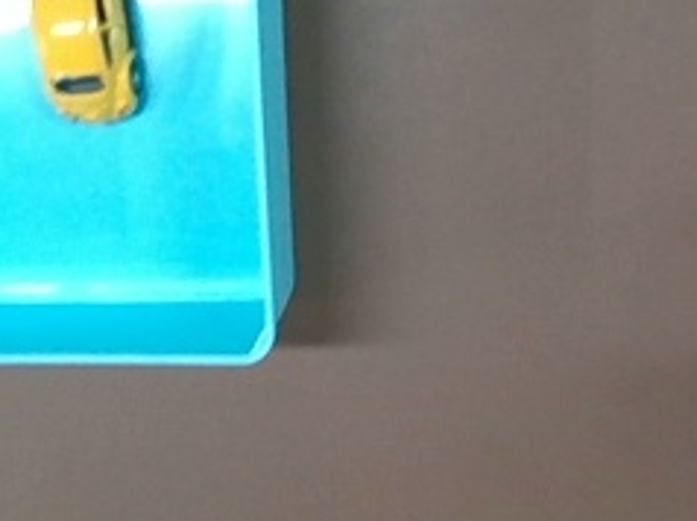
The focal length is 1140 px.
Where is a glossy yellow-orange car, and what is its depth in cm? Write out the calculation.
Pixel: (83, 21)
Edge pixels: (32, 26), (128, 12)
Size in the image = √((128 - 32)² + (26 - 12)²) = 97 px
True size ≈ 4.7 cm
Distance = focal length · true size / size in the image = 1140 · 4.7 / 97 = 55.2 cm
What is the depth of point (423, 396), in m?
0.636
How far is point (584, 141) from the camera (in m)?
0.608
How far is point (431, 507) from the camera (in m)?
0.648
